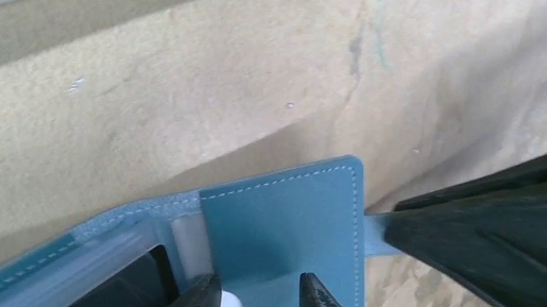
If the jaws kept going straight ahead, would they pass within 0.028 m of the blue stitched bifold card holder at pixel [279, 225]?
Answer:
Yep
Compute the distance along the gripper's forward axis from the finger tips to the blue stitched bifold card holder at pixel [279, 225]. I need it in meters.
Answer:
0.015 m
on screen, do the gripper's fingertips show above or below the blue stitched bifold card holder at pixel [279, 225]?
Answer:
Below
